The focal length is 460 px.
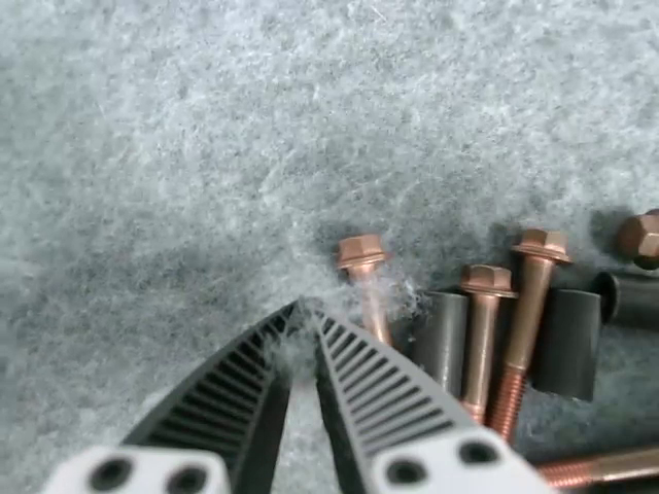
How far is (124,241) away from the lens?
165 millimetres

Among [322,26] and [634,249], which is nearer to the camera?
[634,249]

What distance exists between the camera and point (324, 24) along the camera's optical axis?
172mm

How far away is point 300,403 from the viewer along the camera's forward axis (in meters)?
0.155

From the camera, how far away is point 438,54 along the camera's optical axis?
0.555ft

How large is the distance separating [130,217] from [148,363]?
52 millimetres

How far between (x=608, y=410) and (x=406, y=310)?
0.072m

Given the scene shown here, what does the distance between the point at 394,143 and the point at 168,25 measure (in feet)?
0.316

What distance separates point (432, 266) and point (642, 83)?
0.099 metres

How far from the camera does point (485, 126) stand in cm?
16.5

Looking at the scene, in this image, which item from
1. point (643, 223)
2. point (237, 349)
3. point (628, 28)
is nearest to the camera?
point (237, 349)

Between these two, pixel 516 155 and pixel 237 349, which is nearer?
pixel 237 349

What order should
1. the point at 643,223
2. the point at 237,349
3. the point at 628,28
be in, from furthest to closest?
the point at 628,28 > the point at 643,223 > the point at 237,349

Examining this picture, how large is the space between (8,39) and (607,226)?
0.230 metres

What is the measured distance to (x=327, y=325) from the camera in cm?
12.1

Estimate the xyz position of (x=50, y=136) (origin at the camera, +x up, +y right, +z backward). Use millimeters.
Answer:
(41, -102, -171)

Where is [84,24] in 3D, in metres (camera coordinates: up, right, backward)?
(0.085, -0.093, -0.177)

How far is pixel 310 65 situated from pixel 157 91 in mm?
57

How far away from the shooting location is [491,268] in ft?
0.481

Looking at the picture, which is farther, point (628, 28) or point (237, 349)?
point (628, 28)

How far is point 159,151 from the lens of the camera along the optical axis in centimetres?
16.8

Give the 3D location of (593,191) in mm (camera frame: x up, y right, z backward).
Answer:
(19, 91, -160)

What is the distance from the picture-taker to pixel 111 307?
0.162m
